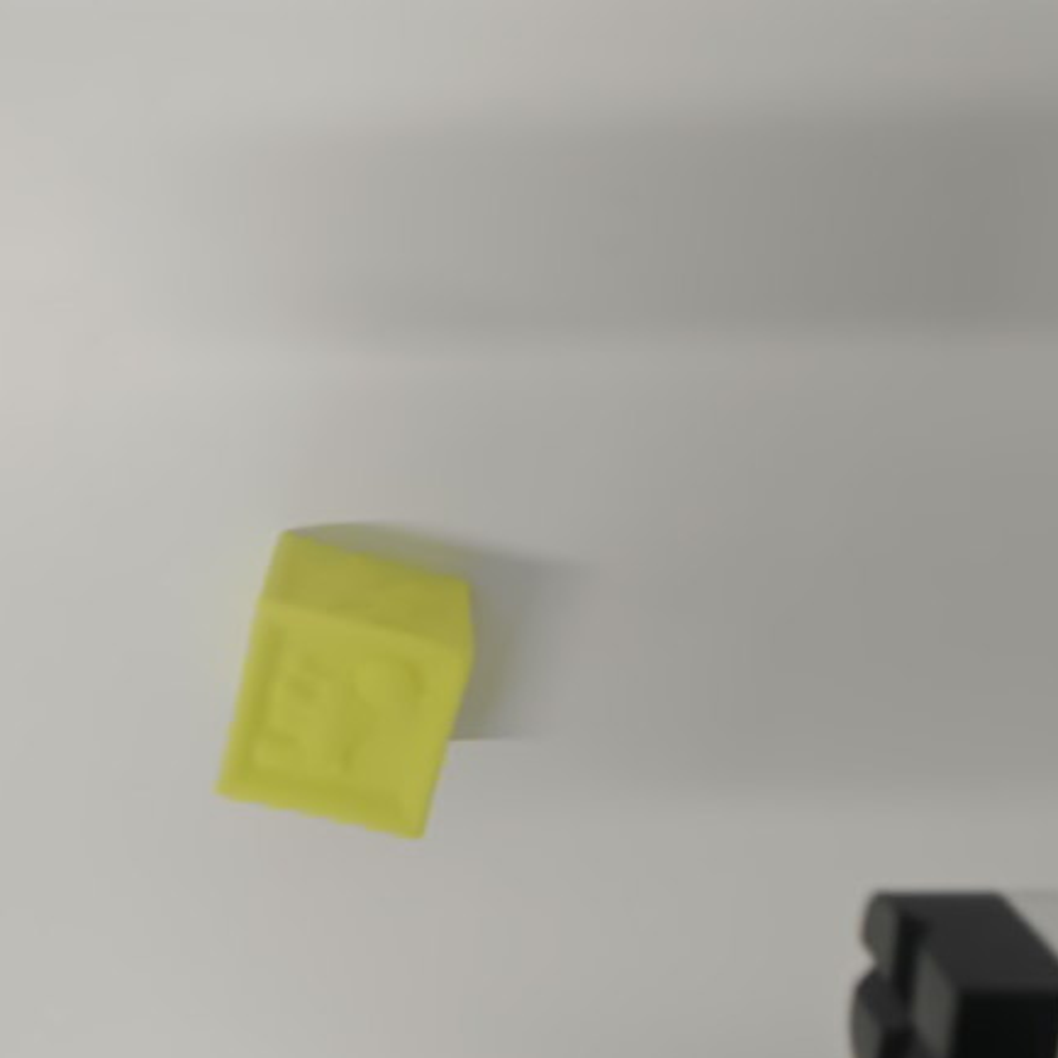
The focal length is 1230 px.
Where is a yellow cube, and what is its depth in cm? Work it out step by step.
Location: (362, 639)
Opposite edges: (250, 662), (456, 714)
Size in pixels = √((456 - 250)² + (714 - 662)²) = 212 px
Physical size ≈ 5.1 cm
Distance from the camera = focal length × physical size / size in pixels = 1230 × 5.1 / 212 = 29.6 cm
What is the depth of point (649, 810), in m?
0.367
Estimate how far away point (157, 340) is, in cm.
32.8
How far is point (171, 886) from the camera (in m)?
0.379
